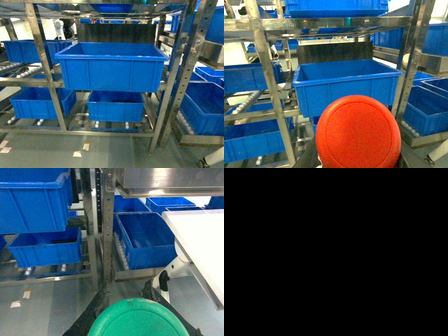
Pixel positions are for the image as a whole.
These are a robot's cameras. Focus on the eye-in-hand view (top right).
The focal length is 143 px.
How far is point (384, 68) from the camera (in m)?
0.744
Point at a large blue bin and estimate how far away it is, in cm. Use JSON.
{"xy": [347, 82], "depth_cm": 56.8}
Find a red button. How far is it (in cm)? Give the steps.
Position in the image: (358, 132)
Opposite edges: (316, 131), (399, 131)
Apparent span = 399 - 316 = 83 px
Physical span ~ 4.0 cm
Depth = focal length * physical span / apparent span = 143 * 4.0 / 83 = 6.9 cm
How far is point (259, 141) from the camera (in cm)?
88.3
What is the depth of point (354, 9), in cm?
52.7
